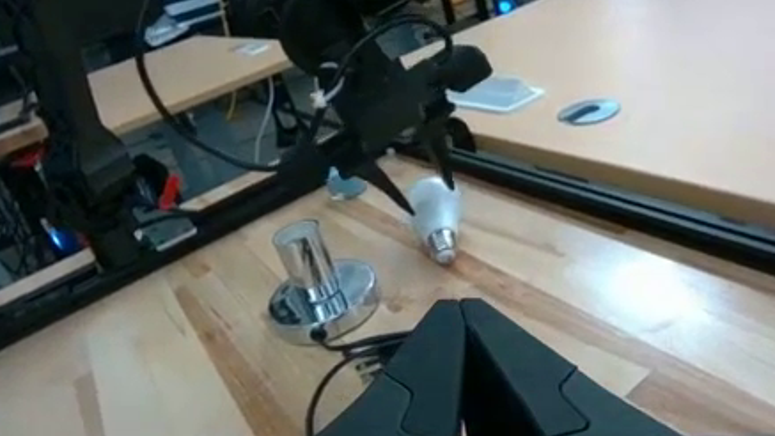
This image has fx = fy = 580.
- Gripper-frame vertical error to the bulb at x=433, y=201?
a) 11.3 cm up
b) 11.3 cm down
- b
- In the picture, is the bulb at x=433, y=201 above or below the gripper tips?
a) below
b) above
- b
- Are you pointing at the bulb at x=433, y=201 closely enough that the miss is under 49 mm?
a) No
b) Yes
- a
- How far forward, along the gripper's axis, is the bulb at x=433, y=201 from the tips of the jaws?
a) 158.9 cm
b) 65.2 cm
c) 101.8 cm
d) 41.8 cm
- d
